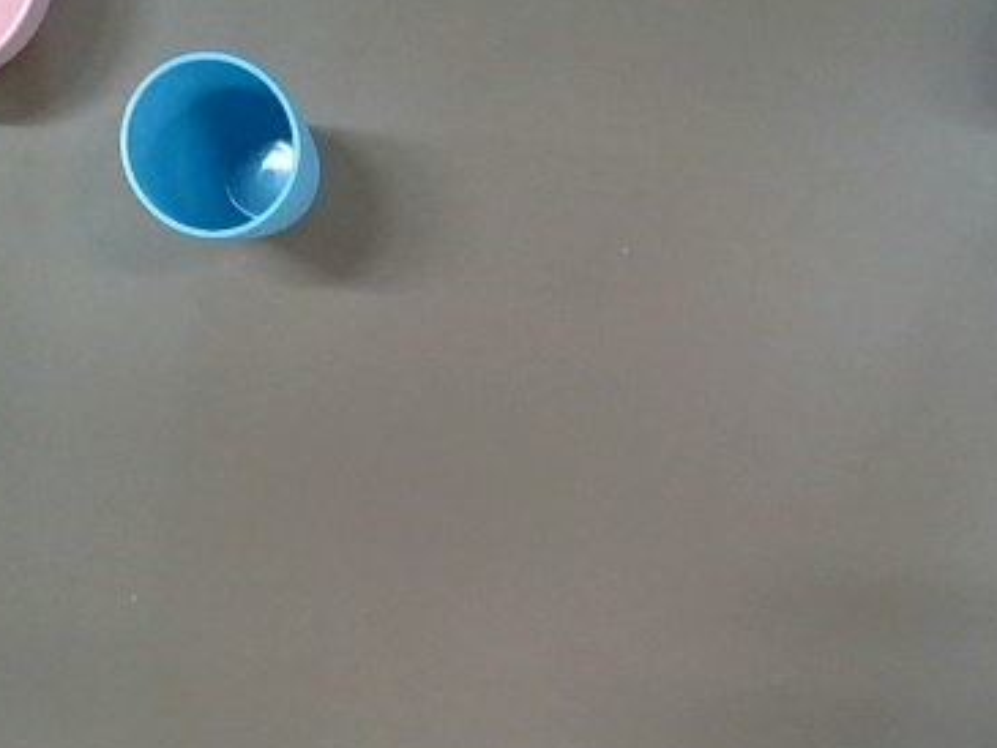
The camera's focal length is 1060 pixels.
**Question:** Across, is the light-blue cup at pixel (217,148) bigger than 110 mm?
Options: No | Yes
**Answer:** No

